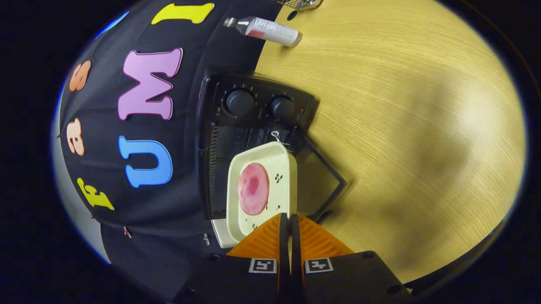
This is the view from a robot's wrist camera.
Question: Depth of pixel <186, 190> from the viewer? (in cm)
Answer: Estimated at 84.5cm.

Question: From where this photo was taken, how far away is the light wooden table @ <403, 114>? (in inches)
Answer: That's 5.7in.

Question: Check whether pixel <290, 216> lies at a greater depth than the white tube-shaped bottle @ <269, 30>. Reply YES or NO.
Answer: NO

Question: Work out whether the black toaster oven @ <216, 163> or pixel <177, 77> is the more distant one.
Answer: Pixel <177, 77> is further away.

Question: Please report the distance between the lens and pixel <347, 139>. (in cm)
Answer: 23.0cm from the camera.

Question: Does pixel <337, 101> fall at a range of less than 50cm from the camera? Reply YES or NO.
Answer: YES

